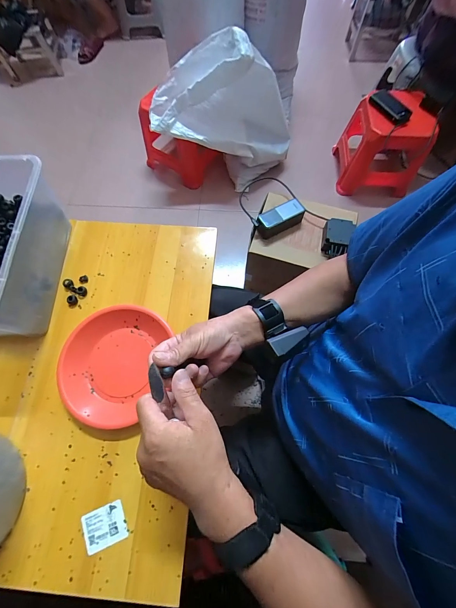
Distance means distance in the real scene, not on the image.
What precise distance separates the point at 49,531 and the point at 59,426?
140 mm

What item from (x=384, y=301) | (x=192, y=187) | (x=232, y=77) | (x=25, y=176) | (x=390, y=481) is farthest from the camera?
(x=192, y=187)

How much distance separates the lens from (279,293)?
0.414 m

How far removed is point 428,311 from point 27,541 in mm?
585

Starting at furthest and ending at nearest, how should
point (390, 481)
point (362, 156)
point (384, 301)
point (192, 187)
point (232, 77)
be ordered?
point (192, 187) > point (362, 156) > point (232, 77) > point (384, 301) > point (390, 481)

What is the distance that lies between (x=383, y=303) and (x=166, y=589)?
0.467 meters

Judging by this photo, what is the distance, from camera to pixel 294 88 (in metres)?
1.296

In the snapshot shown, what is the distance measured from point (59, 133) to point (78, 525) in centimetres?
157.4

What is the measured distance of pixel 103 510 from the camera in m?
0.396

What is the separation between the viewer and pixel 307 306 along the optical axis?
0.407 metres

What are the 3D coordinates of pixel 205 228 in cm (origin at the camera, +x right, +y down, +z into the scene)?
(-4.7, -15.5, 55.2)

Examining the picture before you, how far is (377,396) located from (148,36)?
1854 millimetres

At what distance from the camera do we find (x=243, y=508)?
0.851 feet

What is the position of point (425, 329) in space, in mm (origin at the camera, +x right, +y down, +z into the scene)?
(159, 21, 215)

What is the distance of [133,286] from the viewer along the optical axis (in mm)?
518

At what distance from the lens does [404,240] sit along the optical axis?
282 mm

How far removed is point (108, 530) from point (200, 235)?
0.508 m

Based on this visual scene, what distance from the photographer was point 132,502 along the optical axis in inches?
15.77

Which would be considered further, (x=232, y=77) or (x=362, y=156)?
(x=362, y=156)

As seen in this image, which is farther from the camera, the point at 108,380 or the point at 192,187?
the point at 192,187

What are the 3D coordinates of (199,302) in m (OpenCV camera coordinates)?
(-0.053, -0.003, 0.509)

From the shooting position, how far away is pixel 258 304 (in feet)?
1.296

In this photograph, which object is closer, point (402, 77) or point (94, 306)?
point (94, 306)
